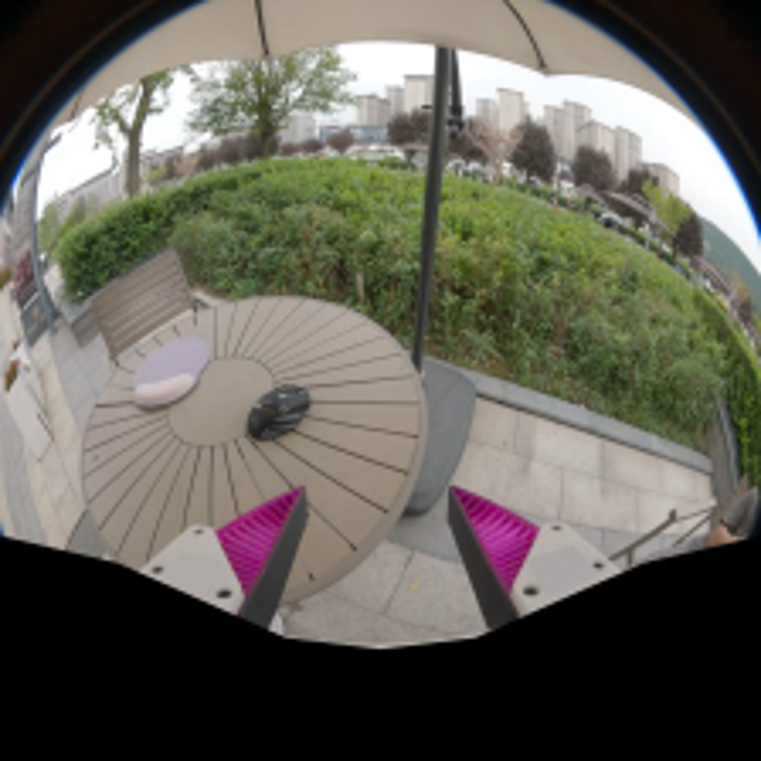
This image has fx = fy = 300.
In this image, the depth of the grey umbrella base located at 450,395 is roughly 156.6 cm.
